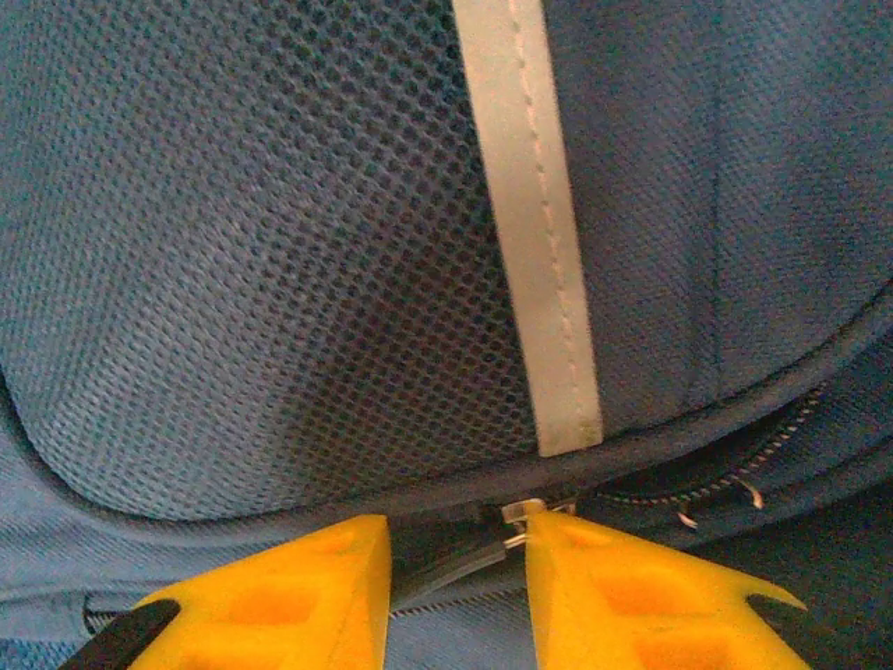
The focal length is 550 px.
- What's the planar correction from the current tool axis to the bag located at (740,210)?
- right: 1.6 in; up: 2.1 in
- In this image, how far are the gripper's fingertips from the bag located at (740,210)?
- 2.7 in
